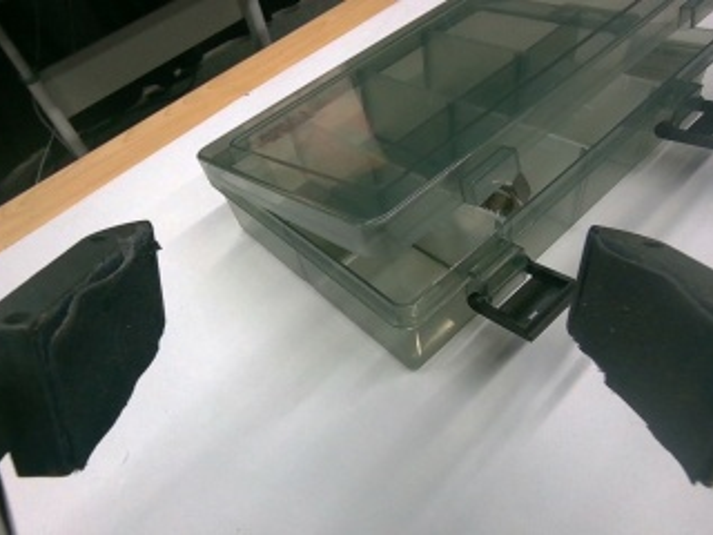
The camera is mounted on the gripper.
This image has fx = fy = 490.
Taking depth into account, the spot at (301, 139) and the spot at (540, 284) are 129 millimeters apart.
Between the spot at (444, 132) and the spot at (593, 290), the one lying at greater depth is the spot at (444, 132).
The Euclidean distance from the spot at (444, 132) to the spot at (593, 290) measures 139 millimeters.
From where the picture was taken, the spot at (121, 190) is about 300 millimeters away.
The distance between the lens and the spot at (540, 284) is 164 millimeters.
Looking through the camera, the spot at (685, 190) is about 214 millimeters away.
Out of the spot at (145, 281) and the spot at (301, 139), the one further from the camera is the spot at (301, 139).
